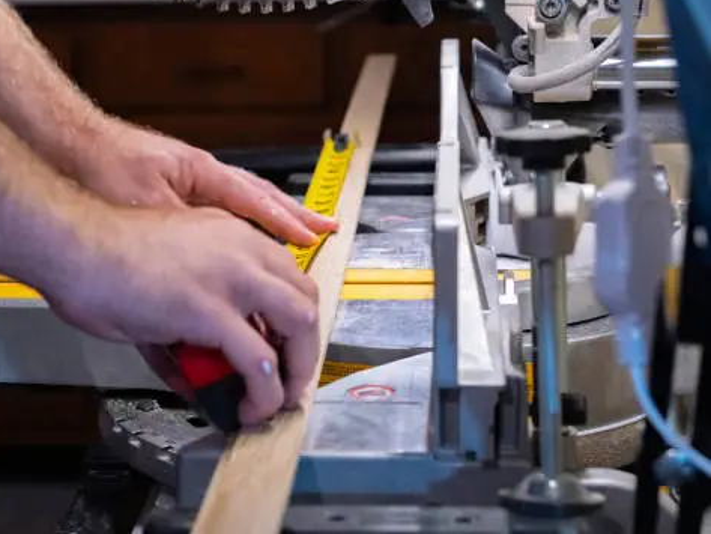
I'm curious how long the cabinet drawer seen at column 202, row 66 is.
38 centimeters
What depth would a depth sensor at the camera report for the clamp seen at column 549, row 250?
134 centimeters
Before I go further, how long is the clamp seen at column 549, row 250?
25 centimeters
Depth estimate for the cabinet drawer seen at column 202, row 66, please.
326 centimeters
